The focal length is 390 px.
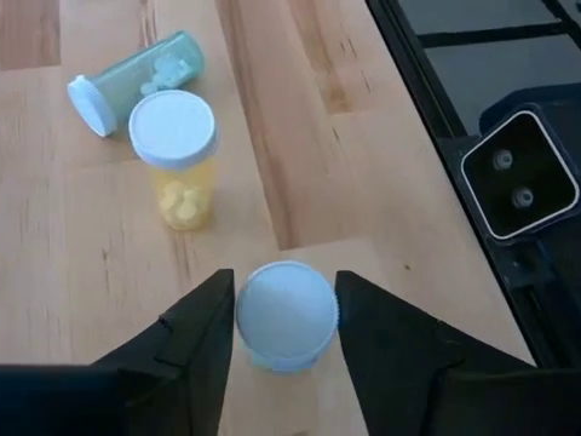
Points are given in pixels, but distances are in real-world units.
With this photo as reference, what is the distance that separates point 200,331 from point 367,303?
3.7 centimetres

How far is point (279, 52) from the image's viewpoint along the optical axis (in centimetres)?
22.3

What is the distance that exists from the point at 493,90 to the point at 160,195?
1.60 meters

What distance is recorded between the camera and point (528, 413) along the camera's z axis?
46 millimetres

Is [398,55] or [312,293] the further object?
[398,55]

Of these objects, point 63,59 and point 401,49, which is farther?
point 401,49

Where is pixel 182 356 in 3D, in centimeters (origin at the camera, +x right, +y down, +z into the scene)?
(-1.7, 2.1, 5.9)

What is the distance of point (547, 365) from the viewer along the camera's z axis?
0.570 feet

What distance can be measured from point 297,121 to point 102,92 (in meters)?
0.10

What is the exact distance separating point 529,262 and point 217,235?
0.14 metres

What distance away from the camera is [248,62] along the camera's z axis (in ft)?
0.71

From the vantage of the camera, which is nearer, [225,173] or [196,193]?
[196,193]

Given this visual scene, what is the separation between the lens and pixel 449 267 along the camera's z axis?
7.38 inches

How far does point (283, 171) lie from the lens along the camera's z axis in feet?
0.63

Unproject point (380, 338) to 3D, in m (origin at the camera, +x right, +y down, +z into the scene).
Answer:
(0.018, 0.024, 0.080)

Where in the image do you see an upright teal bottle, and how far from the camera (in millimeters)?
[285, 315], 94 millimeters

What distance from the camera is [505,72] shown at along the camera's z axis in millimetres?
1524

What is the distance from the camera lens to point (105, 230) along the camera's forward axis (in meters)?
0.16
